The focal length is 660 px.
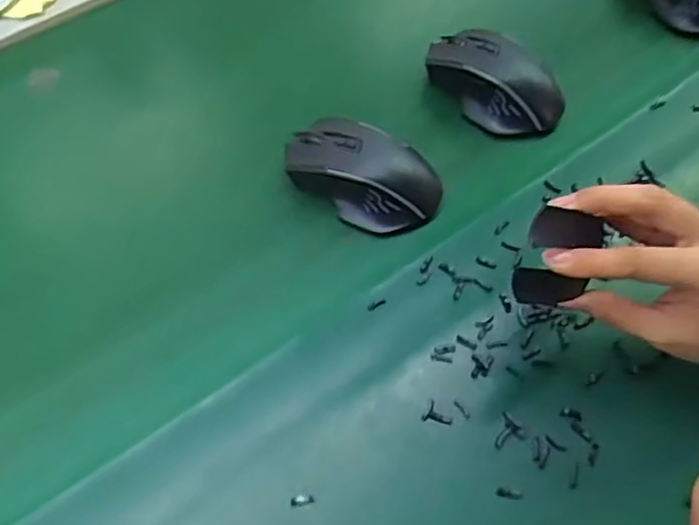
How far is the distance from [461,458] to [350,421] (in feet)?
0.223

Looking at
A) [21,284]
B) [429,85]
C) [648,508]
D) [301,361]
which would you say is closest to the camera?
[648,508]

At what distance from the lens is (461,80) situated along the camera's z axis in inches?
20.43

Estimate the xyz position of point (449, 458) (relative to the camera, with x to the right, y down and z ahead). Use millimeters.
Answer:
(58, 114, 385)

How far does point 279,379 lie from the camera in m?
0.414

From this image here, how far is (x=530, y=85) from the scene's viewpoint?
518mm

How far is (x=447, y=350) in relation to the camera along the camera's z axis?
41.7 centimetres

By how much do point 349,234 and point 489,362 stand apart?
13.7 cm

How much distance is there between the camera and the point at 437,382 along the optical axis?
0.410 m

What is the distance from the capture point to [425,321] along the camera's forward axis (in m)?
0.430

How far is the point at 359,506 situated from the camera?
37.4 centimetres

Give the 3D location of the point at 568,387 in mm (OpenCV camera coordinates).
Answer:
(134, 77, 404)

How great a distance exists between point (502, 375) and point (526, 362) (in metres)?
0.017

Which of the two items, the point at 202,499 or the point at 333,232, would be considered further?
the point at 333,232

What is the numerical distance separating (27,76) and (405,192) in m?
0.374

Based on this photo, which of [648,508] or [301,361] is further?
[301,361]

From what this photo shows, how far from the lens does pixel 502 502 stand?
371 mm

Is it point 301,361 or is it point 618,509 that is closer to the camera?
point 618,509

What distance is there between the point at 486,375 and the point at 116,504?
23.1cm

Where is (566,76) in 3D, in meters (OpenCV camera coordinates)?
(0.176, -0.151, 0.534)

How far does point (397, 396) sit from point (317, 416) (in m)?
0.051

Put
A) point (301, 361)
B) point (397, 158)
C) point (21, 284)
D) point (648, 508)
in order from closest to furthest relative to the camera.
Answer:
point (648, 508) → point (301, 361) → point (397, 158) → point (21, 284)

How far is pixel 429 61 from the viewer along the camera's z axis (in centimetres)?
53.4
